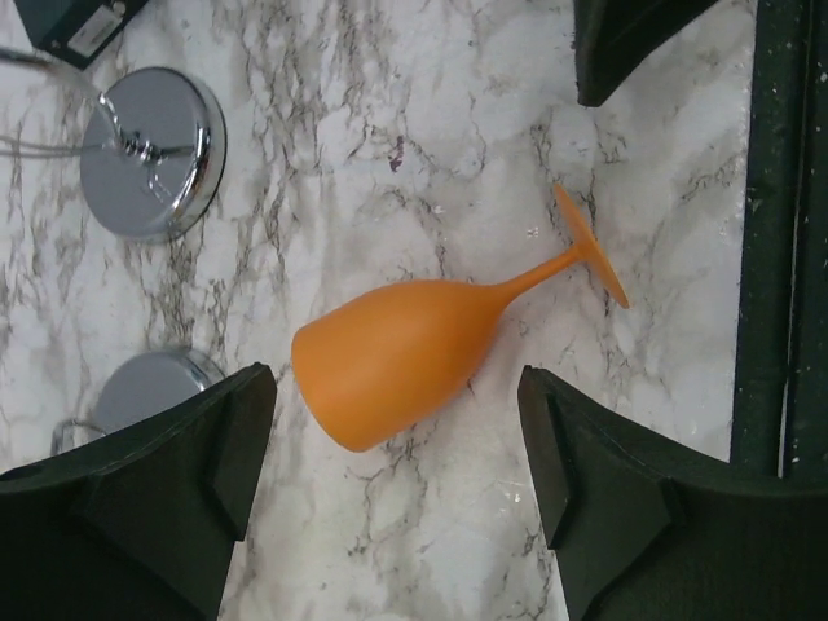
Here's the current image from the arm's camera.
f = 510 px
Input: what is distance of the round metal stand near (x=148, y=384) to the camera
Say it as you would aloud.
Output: forty centimetres
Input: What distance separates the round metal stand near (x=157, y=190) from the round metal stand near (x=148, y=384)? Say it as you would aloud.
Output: fifteen centimetres
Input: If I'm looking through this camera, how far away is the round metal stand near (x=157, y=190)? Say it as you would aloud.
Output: forty centimetres
